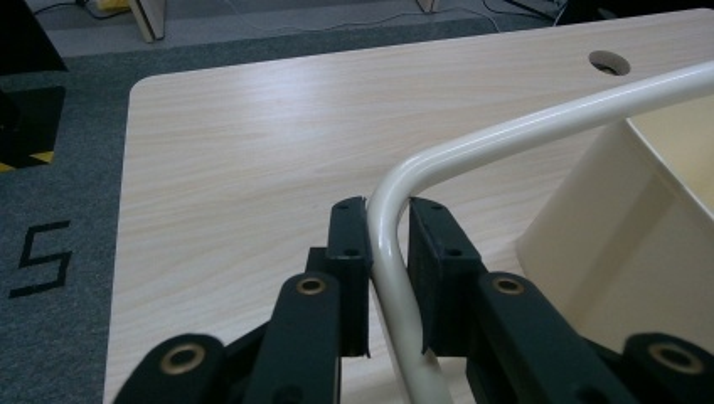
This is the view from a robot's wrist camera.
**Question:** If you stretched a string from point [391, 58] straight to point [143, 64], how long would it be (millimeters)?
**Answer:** 1314mm.

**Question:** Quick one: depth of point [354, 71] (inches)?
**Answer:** 16.1in.

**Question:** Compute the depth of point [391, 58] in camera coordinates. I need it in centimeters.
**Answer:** 42.8cm.

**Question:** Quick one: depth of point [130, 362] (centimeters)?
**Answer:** 23.5cm.

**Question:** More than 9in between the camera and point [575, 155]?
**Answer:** Yes.

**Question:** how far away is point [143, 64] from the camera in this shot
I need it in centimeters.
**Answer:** 137.1cm.

